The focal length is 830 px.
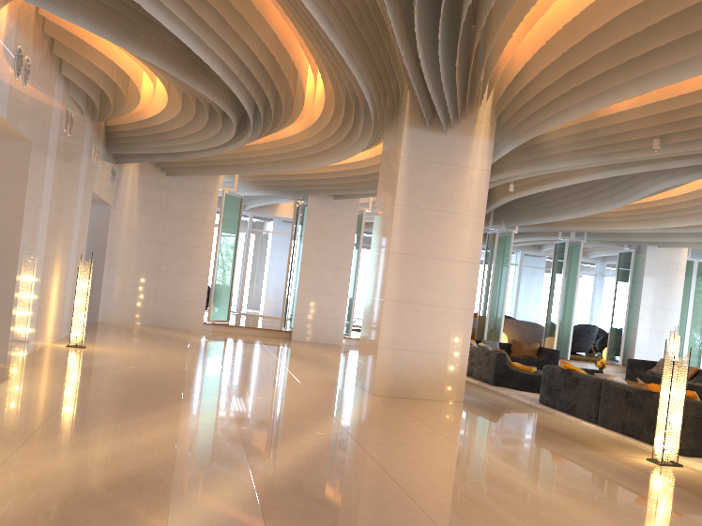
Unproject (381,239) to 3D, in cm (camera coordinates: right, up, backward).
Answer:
(42, 32, -1139)

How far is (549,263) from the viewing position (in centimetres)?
2957

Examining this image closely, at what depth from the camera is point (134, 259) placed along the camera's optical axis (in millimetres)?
19866

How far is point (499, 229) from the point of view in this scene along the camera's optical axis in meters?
21.7

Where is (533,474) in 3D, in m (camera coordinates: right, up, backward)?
(1.46, -1.70, -6.51)

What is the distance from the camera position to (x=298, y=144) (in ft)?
50.1

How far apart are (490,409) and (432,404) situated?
796 mm

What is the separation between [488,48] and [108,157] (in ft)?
36.6

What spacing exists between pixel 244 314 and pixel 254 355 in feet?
42.4

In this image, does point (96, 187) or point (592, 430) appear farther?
point (96, 187)

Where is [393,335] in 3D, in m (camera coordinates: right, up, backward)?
(0.56, -0.94, -10.82)

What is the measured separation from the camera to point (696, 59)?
23.3 feet

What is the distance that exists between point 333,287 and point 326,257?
0.75 metres

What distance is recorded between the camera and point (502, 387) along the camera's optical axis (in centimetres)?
1366

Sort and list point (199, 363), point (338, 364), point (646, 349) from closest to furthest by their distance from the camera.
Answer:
point (199, 363)
point (338, 364)
point (646, 349)

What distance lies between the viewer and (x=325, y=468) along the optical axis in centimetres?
599

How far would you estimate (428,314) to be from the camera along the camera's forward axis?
35.8ft

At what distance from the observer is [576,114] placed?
912 centimetres

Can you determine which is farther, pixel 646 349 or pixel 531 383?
pixel 646 349

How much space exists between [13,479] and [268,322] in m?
19.3

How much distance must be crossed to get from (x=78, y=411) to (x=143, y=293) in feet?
42.0

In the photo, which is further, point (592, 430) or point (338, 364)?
point (338, 364)

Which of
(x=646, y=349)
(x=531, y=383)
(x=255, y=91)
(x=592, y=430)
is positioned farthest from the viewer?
(x=646, y=349)
